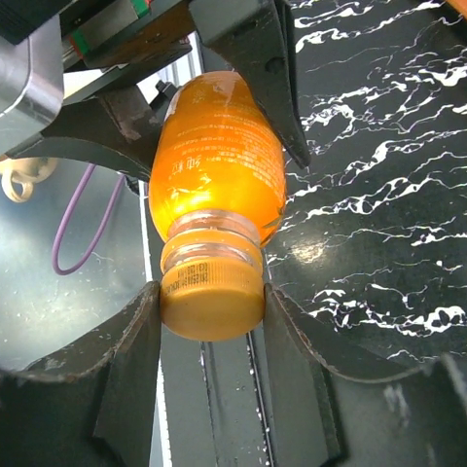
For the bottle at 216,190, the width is 57 millimeters.
